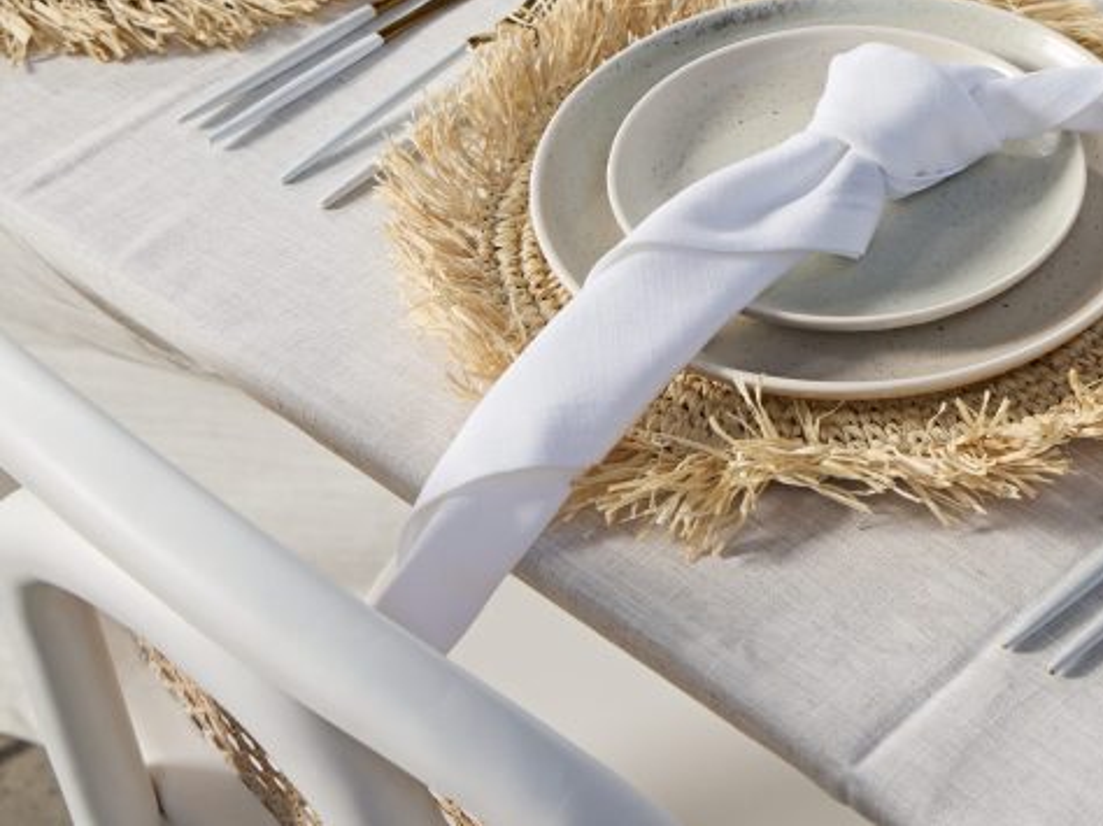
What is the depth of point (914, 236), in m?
1.846
